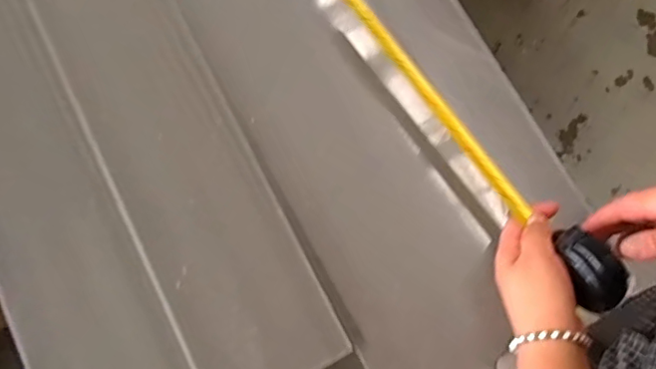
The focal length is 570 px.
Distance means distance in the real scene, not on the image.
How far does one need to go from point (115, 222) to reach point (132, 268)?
0.163 ft

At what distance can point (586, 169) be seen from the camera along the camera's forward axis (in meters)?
1.344

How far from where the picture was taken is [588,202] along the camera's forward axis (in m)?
1.315

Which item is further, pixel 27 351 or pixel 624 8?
pixel 624 8

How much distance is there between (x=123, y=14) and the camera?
0.663m

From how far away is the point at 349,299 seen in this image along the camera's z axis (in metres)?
0.555

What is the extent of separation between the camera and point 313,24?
25.19 inches

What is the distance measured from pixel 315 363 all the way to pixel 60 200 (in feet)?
0.968

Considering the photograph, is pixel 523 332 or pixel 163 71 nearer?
pixel 523 332

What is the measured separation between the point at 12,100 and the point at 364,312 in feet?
1.395

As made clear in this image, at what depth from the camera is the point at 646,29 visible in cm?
142.5

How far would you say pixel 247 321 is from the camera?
1.807 ft

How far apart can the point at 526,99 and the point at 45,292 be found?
1.177 metres

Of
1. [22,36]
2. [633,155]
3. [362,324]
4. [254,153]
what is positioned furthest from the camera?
[633,155]

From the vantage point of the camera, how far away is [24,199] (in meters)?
0.602

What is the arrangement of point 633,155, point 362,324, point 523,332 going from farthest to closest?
point 633,155, point 362,324, point 523,332

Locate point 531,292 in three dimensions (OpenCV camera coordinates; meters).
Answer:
(0.155, 0.082, 0.415)

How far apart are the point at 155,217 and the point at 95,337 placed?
0.400 feet

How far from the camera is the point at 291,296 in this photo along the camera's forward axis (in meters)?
0.555

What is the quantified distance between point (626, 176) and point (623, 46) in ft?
1.172

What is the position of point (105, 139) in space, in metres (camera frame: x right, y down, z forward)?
(-0.223, -0.045, 0.627)

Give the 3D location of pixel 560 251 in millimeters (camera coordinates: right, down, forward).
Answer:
(182, 53, 426)

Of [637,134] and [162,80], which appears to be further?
[637,134]
